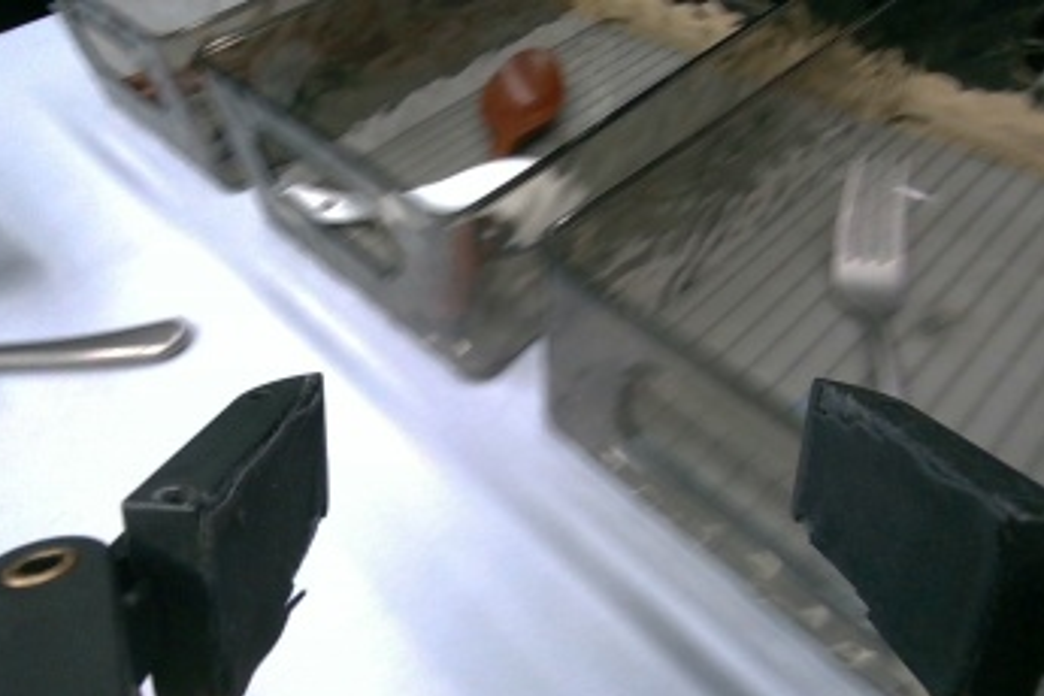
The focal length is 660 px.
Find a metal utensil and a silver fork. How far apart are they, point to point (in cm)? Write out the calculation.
Metal utensil: pixel (140, 343), depth: about 25.8 cm
Silver fork: pixel (866, 261), depth: about 24.8 cm
Gap across the image: about 28.2 cm
Depth gap = 25.8 - 24.8 = 1.0 cm
Distance = sqrt(gap across the image^2 + depth gap^2) = sqrt(28.2^2 + 1.0^2) = 28.2 cm
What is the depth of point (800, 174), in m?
0.270
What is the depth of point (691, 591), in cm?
18.5
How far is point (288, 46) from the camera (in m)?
0.275
